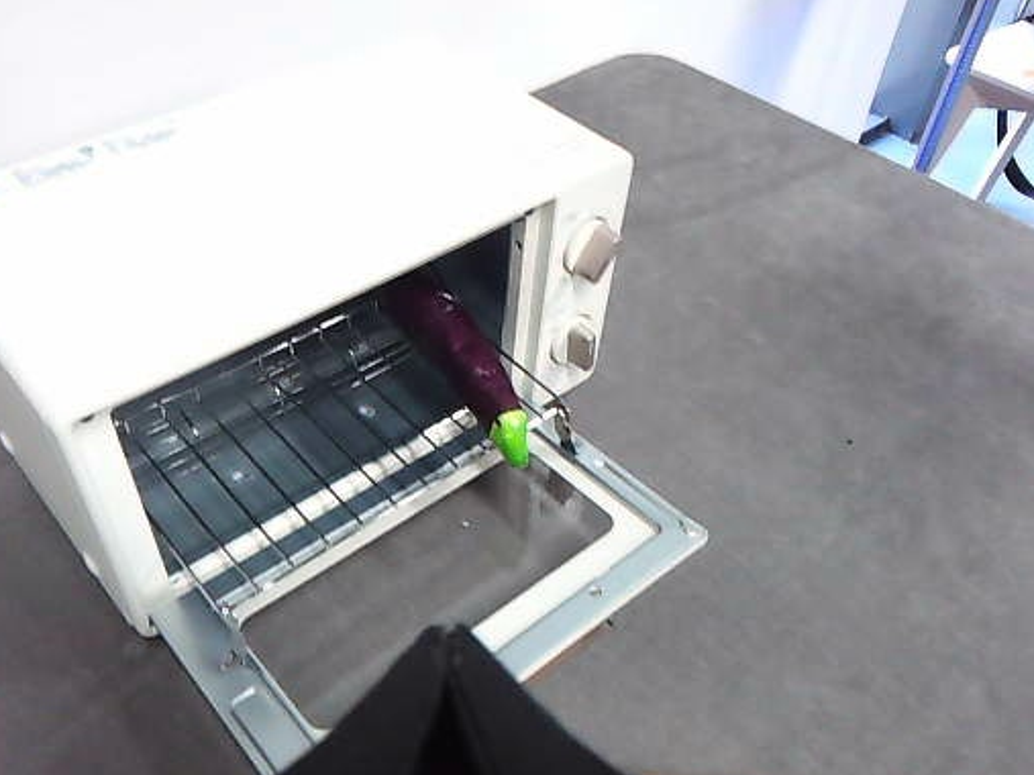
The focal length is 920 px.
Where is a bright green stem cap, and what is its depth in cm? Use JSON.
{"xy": [508, 433], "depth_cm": 53.9}
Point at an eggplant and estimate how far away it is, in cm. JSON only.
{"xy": [423, 306], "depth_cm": 58.3}
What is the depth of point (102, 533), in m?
0.457
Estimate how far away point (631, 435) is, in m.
0.677
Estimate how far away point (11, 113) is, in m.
0.683
